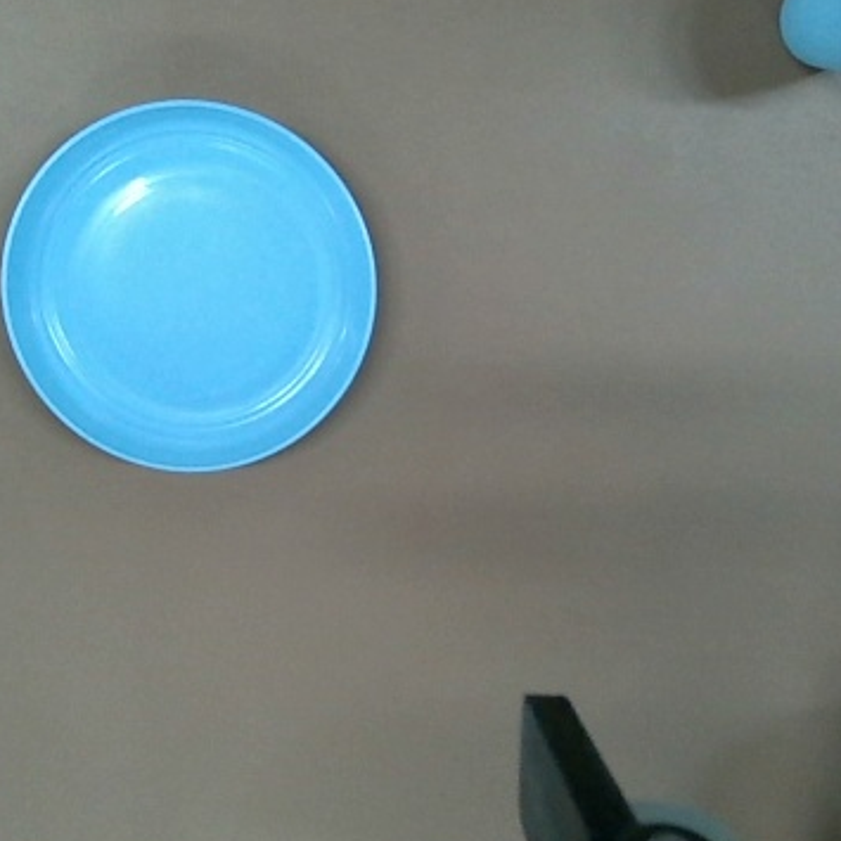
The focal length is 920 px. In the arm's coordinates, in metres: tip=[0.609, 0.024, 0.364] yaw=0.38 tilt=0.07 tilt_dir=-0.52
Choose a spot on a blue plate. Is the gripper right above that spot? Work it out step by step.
Blue plate: at (190, 285)
Going straight down, the gripper lands at: (268, 381)
Offset right in the picture ≈ -0.042 m
Offset up in the picture ≈ 0.054 m
Picture right, in the arm's axes = (cos(yaw), sin(yaw)) = (cos(0.38), sin(0.38)) = (0.929, 0.371)
Picture up, in the arm's axes = (-sin(yaw), cos(yaw)) = (-0.371, 0.929)
Move = offset right × picture right + offset up × picture up = -0.042 × (0.929, 0.371) + 0.054 × (-0.371, 0.929) = (-0.059, 0.035) m
Goal = tip + move = (0.609, 0.024) + (-0.059, 0.035) = (0.550, 0.059) m
Length of the move = √((-0.059)² + 0.035²) = 0.069 m
Lined up (within 0.02 m)? 0.069 ≥ 0.02, so no
